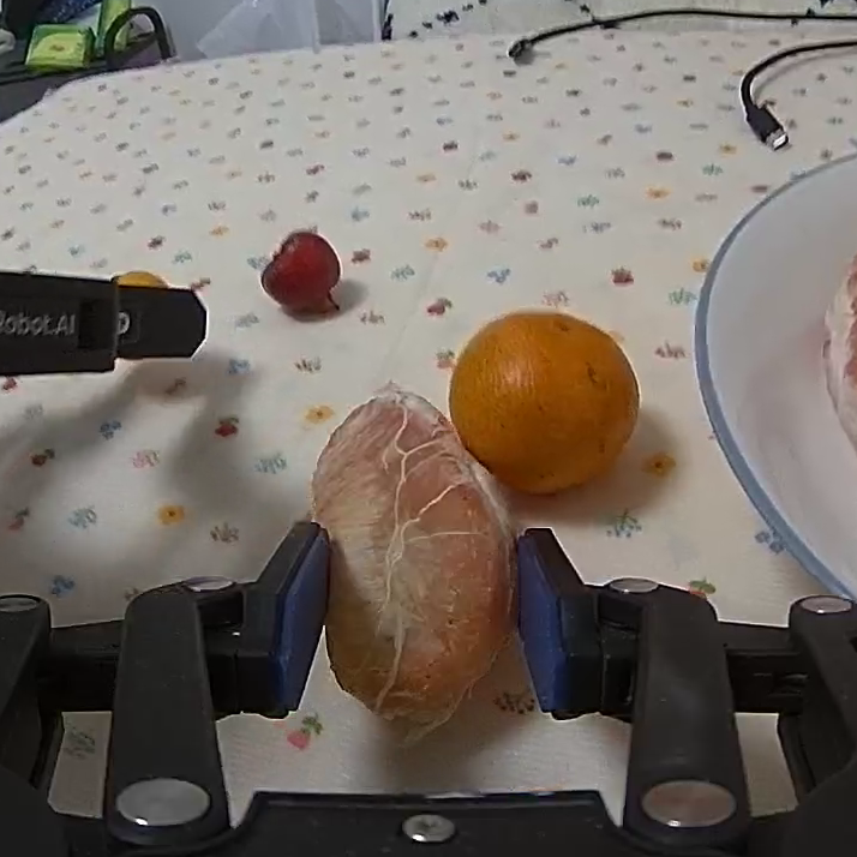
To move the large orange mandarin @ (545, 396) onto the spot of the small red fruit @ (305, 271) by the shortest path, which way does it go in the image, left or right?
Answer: Left
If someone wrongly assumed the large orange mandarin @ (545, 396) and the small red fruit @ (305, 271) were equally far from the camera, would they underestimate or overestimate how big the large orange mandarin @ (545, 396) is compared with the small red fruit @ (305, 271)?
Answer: Overestimate
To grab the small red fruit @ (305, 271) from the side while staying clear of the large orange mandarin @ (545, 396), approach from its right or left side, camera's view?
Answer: Left
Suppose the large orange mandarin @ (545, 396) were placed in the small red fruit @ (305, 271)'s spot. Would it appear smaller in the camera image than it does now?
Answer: Yes
